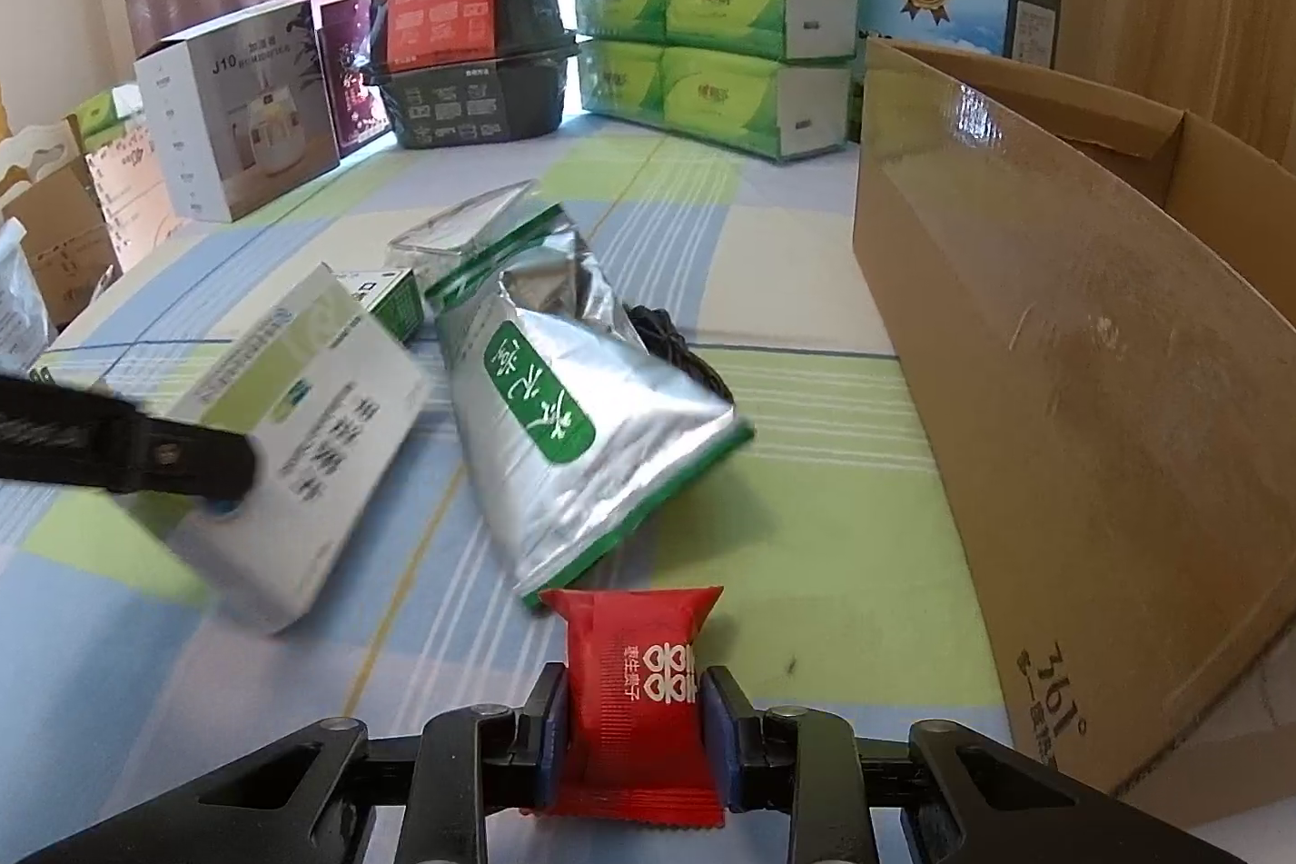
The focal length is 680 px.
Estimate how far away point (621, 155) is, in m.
0.49
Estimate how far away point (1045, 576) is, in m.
0.14
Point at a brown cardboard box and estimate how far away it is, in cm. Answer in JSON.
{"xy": [1138, 404], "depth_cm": 10.1}
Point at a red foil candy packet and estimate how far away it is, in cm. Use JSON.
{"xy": [634, 753], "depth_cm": 12.8}
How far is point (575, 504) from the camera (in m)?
0.20
